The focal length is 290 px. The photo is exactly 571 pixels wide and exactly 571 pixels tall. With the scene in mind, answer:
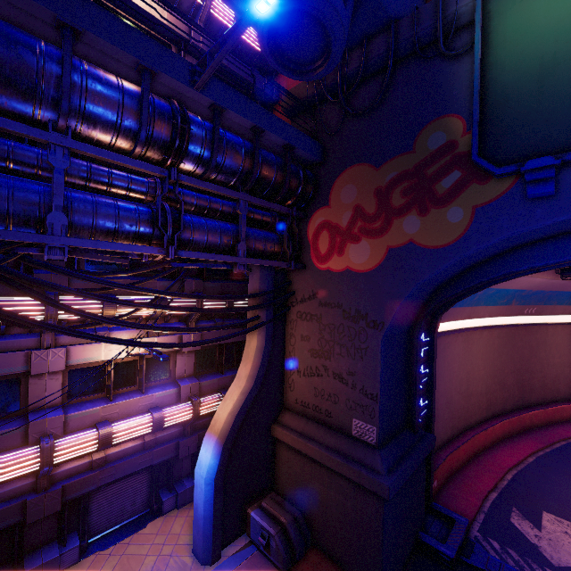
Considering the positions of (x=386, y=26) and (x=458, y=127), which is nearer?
(x=458, y=127)

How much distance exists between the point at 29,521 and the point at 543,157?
1747 centimetres

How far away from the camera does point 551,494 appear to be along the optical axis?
14.5 m

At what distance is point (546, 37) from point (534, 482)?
20.0 m

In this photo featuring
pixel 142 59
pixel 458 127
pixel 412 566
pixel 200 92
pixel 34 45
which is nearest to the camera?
pixel 34 45

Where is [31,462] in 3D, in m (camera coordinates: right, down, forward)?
(-7.74, 5.40, 8.71)

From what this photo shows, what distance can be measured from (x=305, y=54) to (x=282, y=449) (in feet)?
48.1

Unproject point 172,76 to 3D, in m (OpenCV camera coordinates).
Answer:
(-2.82, -5.24, 7.14)

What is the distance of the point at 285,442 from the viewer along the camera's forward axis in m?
11.8

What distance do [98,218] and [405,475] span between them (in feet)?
39.7

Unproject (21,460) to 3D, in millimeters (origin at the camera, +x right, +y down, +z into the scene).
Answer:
(-7914, 5263, 8570)

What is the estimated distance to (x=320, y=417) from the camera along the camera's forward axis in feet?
37.7

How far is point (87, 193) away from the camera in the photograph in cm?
707

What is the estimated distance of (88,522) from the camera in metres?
10.8

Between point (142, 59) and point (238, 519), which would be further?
point (238, 519)

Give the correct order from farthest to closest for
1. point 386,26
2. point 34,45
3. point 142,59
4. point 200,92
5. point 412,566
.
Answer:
point 412,566, point 386,26, point 200,92, point 142,59, point 34,45

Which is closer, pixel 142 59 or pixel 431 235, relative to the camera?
pixel 142 59

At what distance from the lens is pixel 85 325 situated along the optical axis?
26.5ft

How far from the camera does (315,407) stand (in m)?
11.7

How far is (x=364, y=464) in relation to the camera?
31.8 feet

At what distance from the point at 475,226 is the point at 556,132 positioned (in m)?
2.48

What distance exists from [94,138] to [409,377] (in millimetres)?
12959

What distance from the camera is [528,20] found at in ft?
22.2
